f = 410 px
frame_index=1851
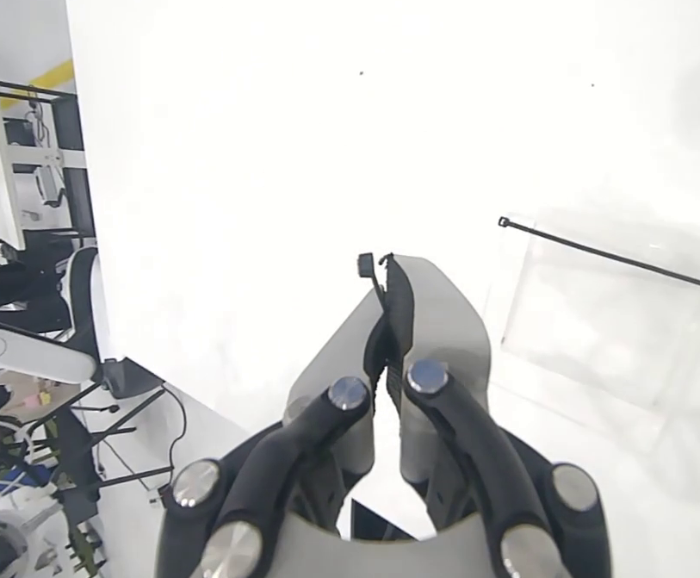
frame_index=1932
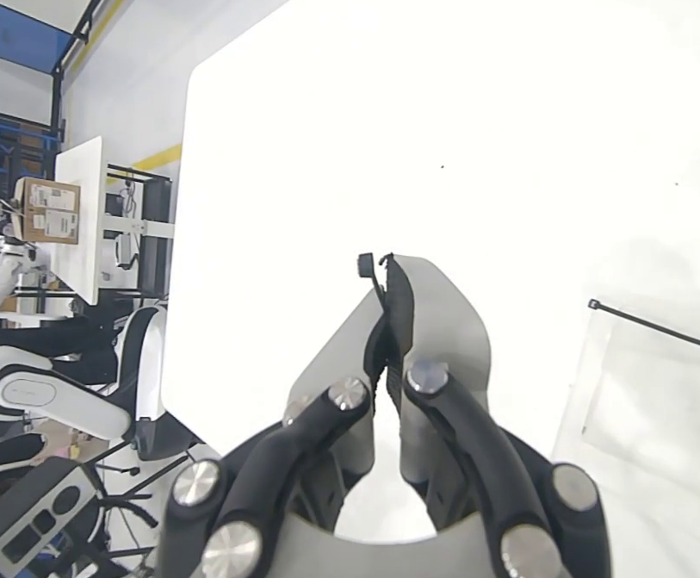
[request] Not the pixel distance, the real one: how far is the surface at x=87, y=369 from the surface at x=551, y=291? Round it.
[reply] 3.0 m.
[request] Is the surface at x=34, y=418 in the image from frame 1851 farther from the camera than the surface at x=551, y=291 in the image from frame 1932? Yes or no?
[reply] Yes.
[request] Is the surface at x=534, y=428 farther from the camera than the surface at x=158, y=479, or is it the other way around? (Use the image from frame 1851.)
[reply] The surface at x=158, y=479.
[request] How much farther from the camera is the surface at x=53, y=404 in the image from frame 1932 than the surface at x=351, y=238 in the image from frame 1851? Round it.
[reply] 1.5 m.
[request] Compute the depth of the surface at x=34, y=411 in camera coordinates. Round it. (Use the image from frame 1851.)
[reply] 2.7 m.
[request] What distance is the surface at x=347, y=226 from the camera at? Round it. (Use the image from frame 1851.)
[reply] 0.3 m.
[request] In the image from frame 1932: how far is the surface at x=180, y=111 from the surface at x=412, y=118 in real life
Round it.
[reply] 2.5 m.
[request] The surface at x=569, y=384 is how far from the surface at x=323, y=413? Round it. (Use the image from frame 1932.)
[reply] 0.2 m.
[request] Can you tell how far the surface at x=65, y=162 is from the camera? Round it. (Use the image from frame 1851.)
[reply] 1.5 m.
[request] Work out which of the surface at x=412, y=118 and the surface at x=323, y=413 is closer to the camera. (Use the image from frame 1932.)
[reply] The surface at x=323, y=413.
